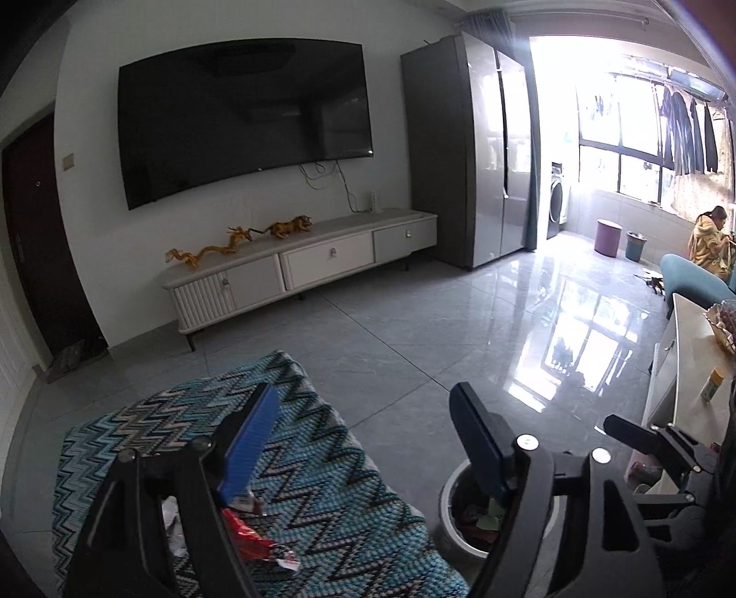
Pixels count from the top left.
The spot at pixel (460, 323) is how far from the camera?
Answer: 1.40 m
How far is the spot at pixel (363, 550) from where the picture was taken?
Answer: 0.21 m
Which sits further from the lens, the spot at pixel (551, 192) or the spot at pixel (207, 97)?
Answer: The spot at pixel (551, 192)
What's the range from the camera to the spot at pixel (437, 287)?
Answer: 1.76 m
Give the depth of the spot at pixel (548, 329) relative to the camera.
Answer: 1.28 m
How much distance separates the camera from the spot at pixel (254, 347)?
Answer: 1.34 m
